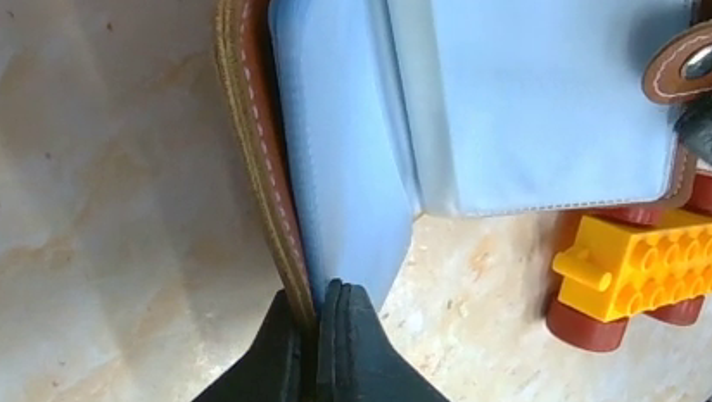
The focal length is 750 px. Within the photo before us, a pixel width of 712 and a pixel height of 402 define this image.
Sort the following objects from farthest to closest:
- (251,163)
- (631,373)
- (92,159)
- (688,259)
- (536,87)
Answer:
(631,373) > (688,259) > (536,87) > (92,159) > (251,163)

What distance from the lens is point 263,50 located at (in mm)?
109

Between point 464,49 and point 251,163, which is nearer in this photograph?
point 251,163

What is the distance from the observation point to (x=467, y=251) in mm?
234

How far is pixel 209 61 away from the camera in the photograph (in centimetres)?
15.2

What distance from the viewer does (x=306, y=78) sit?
0.112 m

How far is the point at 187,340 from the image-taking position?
6.73 inches

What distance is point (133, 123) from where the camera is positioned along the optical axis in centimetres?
14.5

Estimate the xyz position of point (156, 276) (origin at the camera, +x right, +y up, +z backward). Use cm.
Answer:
(-4.3, -1.6, -16.0)

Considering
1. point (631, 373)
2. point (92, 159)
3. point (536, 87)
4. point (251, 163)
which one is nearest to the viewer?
point (251, 163)

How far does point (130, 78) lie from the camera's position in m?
0.142

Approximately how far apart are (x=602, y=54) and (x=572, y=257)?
0.110m

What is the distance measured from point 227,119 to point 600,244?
145 millimetres

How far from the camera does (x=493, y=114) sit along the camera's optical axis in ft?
0.544

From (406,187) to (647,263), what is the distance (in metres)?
0.118

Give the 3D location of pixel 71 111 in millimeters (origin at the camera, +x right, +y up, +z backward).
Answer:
(-53, 17, -136)

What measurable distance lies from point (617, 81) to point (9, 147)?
0.403ft

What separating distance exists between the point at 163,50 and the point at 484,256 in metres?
0.134

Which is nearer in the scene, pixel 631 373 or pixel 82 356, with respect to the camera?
pixel 82 356

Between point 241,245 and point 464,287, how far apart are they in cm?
9.2

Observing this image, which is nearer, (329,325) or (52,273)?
(329,325)

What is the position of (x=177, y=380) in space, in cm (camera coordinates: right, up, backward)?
(-4.2, -4.2, -17.3)

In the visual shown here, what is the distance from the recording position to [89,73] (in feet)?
0.445
